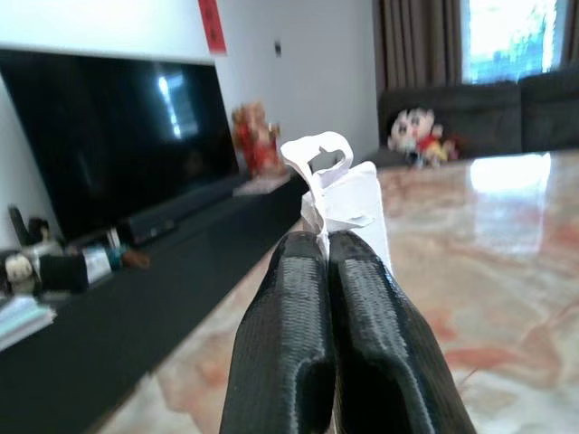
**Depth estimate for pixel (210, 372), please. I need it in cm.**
It's about 32.5 cm away.

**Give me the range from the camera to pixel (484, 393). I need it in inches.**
That's 10.0 in.

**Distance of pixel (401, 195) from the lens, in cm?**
76.2 cm, roughly.

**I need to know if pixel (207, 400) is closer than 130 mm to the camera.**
no

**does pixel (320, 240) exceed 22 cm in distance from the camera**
no

